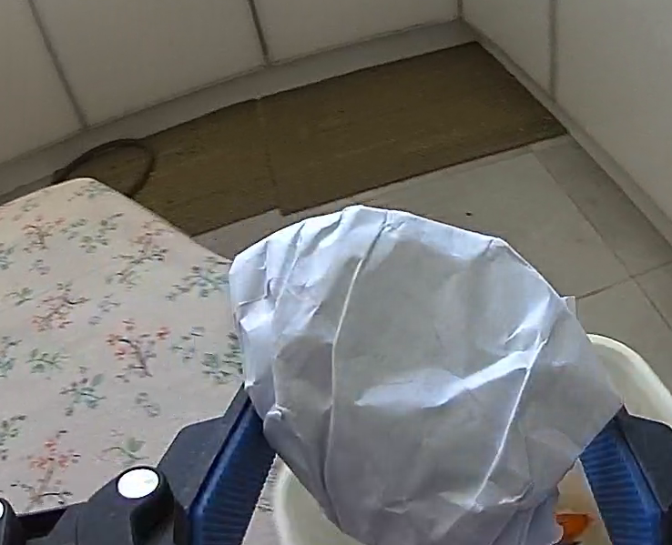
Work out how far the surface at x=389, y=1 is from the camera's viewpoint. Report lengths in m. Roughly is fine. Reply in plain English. Roughly 0.99 m.
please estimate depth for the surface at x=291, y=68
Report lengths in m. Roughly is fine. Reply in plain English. Looks like 1.07 m.
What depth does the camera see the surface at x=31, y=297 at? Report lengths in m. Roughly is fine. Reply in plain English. About 0.45 m.
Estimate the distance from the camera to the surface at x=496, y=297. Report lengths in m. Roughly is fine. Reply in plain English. I'd say 0.09 m.
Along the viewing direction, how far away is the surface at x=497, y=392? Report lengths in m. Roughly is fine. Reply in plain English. 0.08 m.
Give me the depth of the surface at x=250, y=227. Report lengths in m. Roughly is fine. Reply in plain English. 0.86 m from the camera.
